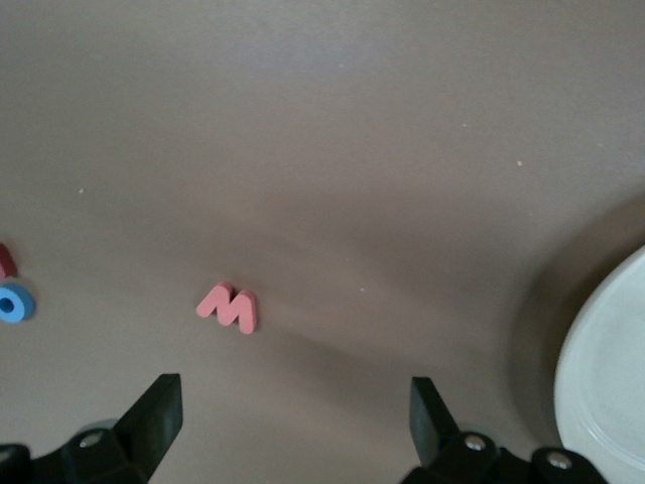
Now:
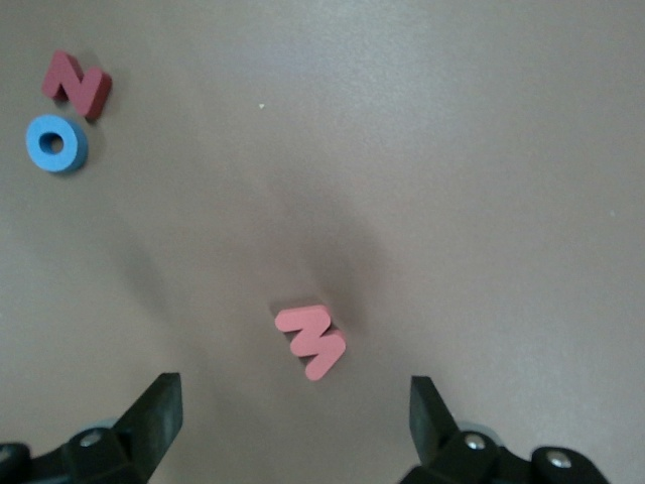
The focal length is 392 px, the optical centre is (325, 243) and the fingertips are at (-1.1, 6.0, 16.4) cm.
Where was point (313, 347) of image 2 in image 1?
[232, 312]
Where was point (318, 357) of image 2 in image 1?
[240, 316]
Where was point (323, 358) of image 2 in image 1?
[243, 315]
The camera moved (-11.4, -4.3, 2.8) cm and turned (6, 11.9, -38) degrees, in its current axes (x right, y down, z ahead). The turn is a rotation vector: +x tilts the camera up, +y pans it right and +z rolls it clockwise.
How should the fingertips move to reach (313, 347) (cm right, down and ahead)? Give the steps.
Same point in image 1: (232, 312)
Lens distortion: small
Corrected for the turn = (232, 312) rotated by (-6, -11.9, 38) degrees = (104, 252)
Parallax in x = 104 - 313 = -209 px
Pixels from centre = 104 - 325 = -221 px
Depth = (focal length × move right - pixels from centre × move ahead) / parallax = (392 × (-11.4) - (-221) × 2.8) / (-209) = (-4468.8 - (-618.8)) / (-209) = -3850 / (-209) = 18.4 cm
Right of the camera = (x - centre x) × depth / focal length = (313 - 325) × 18.4 / 392 = -0.6 cm
Down from the camera = (y - centre y) × depth / focal length = (347 - 243) × 18.4 / 392 = 4.9 cm
Offset = (right, down, depth) - fingertips = (-0.6, 4.9, 18.4) - (-1.1, 6.0, 16.4) = (0.5, -1.1, 2.0) cm
Between the fingers? no
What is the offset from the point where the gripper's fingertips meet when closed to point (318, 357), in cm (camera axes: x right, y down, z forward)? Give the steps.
Same point in image 1: (240, 316)
Lens distortion: small
Corrected for the turn = (240, 316) rotated by (-6, -11.9, 38) degrees = (108, 261)
Parallax in x = 108 - 318 = -210 px
Pixels from centre = 108 - 325 = -217 px
Depth = (focal length × move right - pixels from centre × move ahead) / parallax = (392 × (-11.4) - (-217) × 2.8) / (-210) = (-4468.8 - (-607.6)) / (-210) = -3861.2 / (-210) = 18.4 cm
Right of the camera = (x - centre x) × depth / focal length = (318 - 325) × 18.4 / 392 = -0.3 cm
Down from the camera = (y - centre y) × depth / focal length = (357 - 243) × 18.4 / 392 = 5.4 cm
Offset = (right, down, depth) - fingertips = (-0.3, 5.4, 18.4) - (-1.1, 6.0, 16.4) = (0.8, -0.6, 2.0) cm
Between the fingers? no
